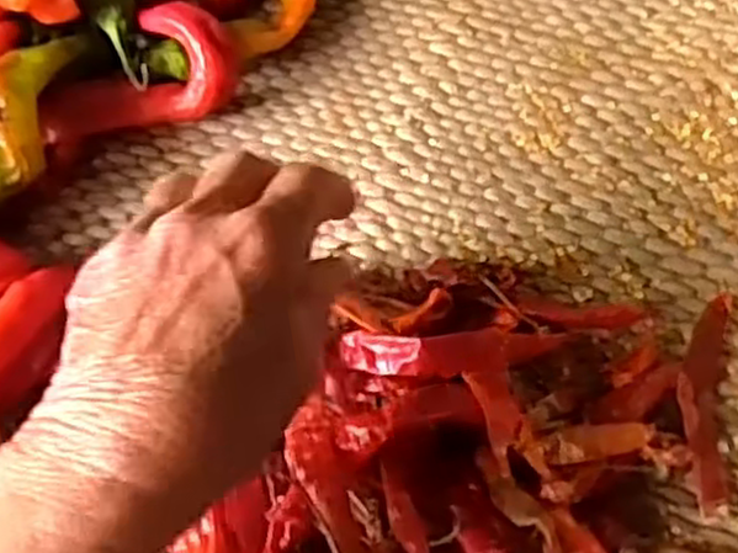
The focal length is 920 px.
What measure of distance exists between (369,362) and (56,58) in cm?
21.7

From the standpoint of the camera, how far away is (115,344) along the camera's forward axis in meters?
0.262

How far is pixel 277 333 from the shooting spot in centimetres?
27.1

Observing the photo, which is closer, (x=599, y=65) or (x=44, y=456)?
(x=44, y=456)

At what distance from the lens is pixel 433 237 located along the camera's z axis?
16.73 inches

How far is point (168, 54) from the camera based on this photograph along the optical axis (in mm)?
467

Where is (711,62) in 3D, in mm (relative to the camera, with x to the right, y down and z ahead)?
(183, -115, 469)

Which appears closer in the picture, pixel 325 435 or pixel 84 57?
pixel 325 435

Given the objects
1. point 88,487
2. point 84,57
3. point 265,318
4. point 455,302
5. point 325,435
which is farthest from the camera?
point 84,57

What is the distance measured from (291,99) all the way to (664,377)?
0.766 ft

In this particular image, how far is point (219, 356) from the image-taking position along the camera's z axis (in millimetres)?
256

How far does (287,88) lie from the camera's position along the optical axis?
0.478 metres

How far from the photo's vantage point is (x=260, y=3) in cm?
51.0

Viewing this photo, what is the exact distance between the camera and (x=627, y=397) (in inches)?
14.48

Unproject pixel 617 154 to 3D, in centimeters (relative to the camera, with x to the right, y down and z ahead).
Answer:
(12.3, -6.0, 44.0)

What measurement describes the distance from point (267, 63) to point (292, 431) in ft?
0.732

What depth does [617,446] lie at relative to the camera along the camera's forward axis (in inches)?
13.65

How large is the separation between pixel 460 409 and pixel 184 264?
131 mm

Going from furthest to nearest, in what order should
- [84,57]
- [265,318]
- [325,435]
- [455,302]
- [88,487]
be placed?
[84,57], [455,302], [325,435], [265,318], [88,487]

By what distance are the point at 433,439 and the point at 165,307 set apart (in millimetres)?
146

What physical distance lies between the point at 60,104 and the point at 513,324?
0.246 meters

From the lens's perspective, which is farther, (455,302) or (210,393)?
(455,302)

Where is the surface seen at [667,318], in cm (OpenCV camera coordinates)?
(13.2, 1.9, 39.6)
